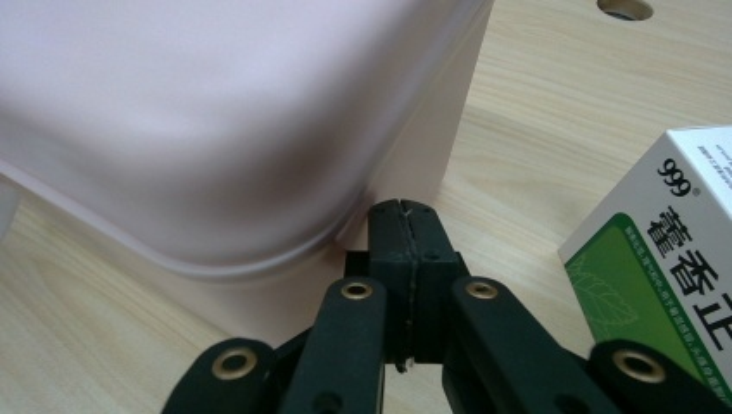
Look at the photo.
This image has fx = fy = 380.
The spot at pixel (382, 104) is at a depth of 4 inches.
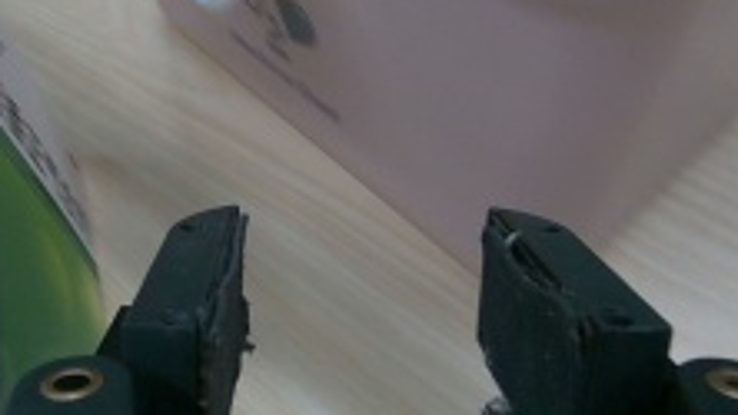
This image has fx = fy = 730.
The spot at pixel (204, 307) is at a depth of 3 inches.
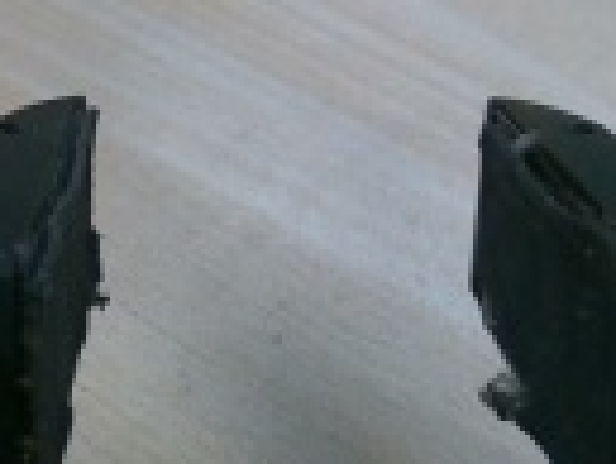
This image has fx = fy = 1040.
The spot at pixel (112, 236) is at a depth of 6 inches.
